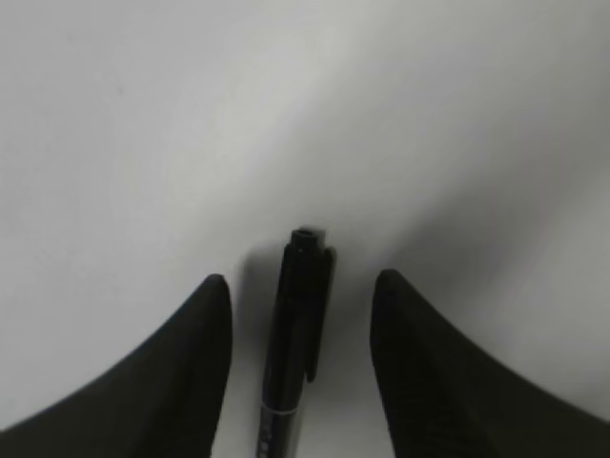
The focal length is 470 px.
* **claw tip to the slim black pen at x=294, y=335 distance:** 12 millimetres
